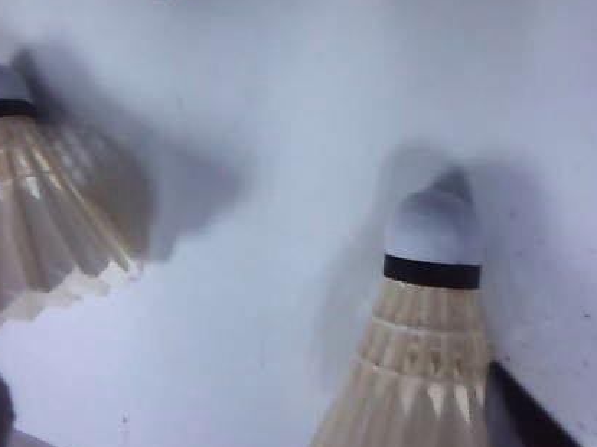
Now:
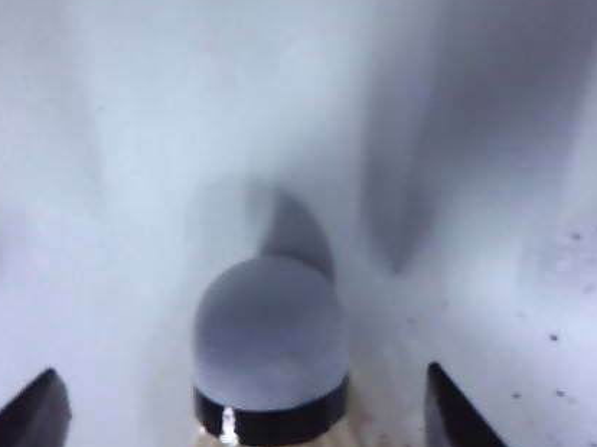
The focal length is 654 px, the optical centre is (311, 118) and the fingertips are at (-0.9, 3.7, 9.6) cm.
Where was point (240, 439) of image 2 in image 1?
[414, 282]
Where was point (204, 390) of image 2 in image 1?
[392, 253]
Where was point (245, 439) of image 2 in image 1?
[418, 281]
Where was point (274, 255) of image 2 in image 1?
[439, 189]
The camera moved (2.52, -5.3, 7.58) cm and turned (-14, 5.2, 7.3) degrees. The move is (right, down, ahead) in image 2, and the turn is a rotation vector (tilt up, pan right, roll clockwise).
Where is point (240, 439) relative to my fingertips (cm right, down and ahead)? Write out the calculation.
Same point in image 1: (414, 282)
Lens distortion: small
Without the rotation = (414, 282) rotated by (14, -5.2, -7.3) degrees = (361, 108)
Parallax in y = 108 − 439 = -331 px
Pixels from centre = 108 − 118 = -10 px
Depth = (focal length × move down − pixels from centre × move ahead) / parallax = (654 × (-5.3) − (-10) × 7.58) / (-331) = (-3466.2 − (-75.8)) / (-331) = -3390.4 / (-331) = 10.2 cm
Right of the camera = (x − centre x) × depth / focal length = (240 − 311) × 10.2 / 654 = -1.1 cm
Down from the camera = (y − centre y) × depth / focal length = (439 − 118) × 10.2 / 654 = 5.0 cm
Offset = (right, down, depth) − fingertips = (-1.1, 5.0, 10.2) − (-0.9, 3.7, 9.6) = (-0.2, 1.3, 0.6) cm
Between the fingers? maybe
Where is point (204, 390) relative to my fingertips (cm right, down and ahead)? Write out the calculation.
Same point in image 1: (392, 253)
Lens distortion: small
Without the rotation = (392, 253) rotated by (14, -5.2, -7.3) degrees = (337, 84)
Parallax in y = 84 − 390 = -306 px
Pixels from centre = 84 − 118 = -34 px
Depth = (focal length × move down − pixels from centre × move ahead) / parallax = (654 × (-5.3) − (-34) × 7.58) / (-306) = (-3466.2 − (-257.72)) / (-306) = -3208.48 / (-306) = 10.5 cm
Right of the camera = (x − centre x) × depth / focal length = (204 − 311) × 10.5 / 654 = -1.7 cm
Down from the camera = (y − centre y) × depth / focal length = (390 − 118) × 10.5 / 654 = 4.4 cm
Offset = (right, down, depth) − fingertips = (-1.7, 4.4, 10.5) − (-0.9, 3.7, 9.6) = (-0.8, 0.7, 0.9) cm
Between the fingers? maybe
